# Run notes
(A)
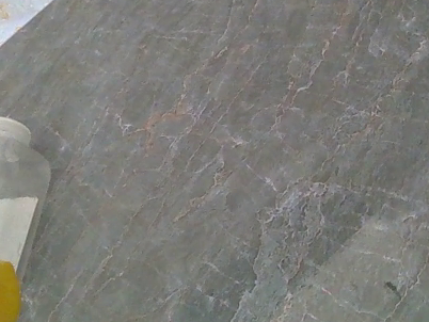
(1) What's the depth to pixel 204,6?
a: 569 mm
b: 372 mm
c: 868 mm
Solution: b
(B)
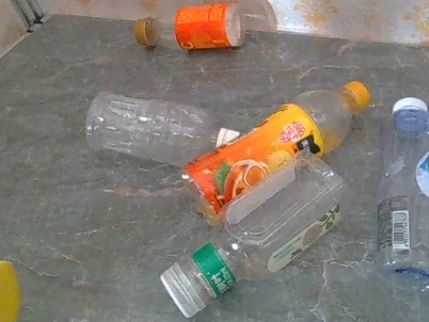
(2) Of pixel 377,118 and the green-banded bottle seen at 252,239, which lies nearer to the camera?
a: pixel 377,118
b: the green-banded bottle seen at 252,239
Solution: b
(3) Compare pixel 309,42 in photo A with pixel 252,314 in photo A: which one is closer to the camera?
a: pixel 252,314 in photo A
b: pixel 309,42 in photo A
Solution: a
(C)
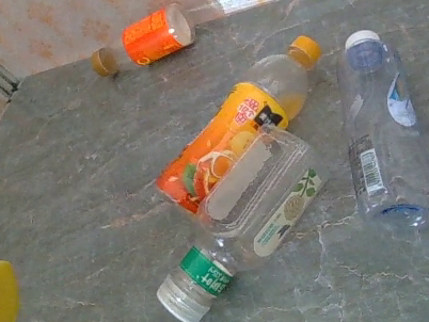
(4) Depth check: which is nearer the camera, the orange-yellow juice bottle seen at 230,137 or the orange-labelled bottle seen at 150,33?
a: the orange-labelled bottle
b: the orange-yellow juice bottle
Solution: b
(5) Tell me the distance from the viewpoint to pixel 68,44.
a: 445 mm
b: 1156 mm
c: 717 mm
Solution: c
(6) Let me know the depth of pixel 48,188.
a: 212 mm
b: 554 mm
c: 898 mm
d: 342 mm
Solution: b
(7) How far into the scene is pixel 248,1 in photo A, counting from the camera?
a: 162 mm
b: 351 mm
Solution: b
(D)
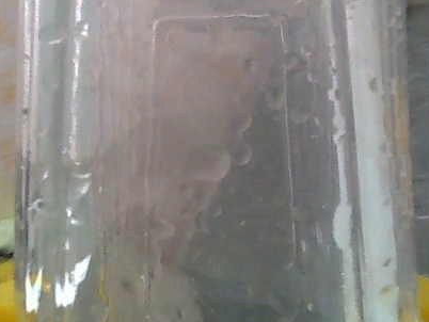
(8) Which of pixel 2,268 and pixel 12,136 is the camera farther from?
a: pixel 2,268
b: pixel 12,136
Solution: b
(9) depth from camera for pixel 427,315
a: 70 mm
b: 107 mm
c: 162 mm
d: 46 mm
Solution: a
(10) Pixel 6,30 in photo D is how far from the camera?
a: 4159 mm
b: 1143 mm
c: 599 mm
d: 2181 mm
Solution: c
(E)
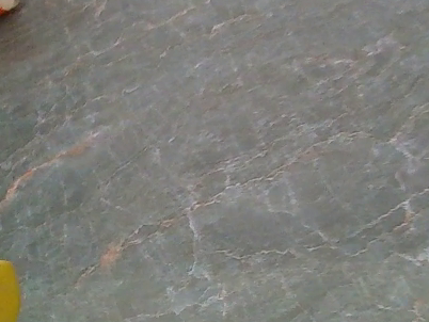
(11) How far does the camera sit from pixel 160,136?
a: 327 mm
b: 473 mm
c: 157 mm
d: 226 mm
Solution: a
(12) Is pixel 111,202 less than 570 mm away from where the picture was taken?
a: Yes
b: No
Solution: a
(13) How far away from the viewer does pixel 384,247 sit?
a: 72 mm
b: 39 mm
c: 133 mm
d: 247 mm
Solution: d
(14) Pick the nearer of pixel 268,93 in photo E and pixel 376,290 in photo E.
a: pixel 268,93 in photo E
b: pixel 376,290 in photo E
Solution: b
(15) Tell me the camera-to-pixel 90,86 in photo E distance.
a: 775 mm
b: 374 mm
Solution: b
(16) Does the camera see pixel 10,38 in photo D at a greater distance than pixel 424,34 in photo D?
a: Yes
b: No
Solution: a
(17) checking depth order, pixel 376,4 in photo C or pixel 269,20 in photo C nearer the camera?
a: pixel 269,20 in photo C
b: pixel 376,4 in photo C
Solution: b
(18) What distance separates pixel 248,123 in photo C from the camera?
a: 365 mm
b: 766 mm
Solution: a
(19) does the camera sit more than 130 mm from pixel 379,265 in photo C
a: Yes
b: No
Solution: a
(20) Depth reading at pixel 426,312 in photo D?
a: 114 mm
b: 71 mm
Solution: b
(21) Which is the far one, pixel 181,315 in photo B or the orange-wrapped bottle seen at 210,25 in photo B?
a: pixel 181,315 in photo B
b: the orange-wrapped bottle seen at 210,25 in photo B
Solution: b
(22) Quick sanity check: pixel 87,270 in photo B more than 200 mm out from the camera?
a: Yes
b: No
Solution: a
